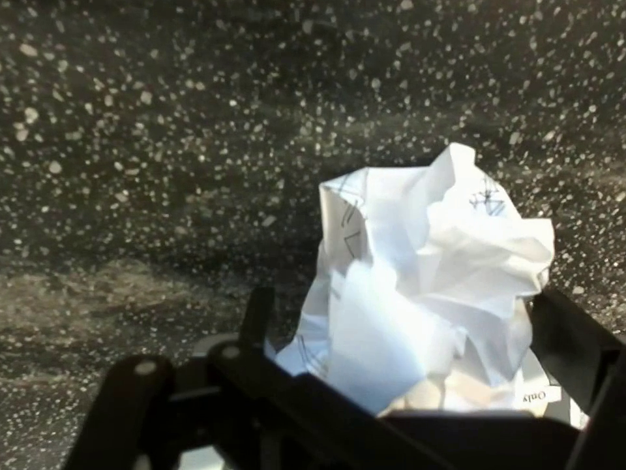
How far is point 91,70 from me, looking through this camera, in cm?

13.1

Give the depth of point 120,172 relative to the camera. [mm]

149

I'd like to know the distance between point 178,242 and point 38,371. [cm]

8.8

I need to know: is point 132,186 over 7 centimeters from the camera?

Yes.

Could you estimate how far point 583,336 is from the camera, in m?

0.128

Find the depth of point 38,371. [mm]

194

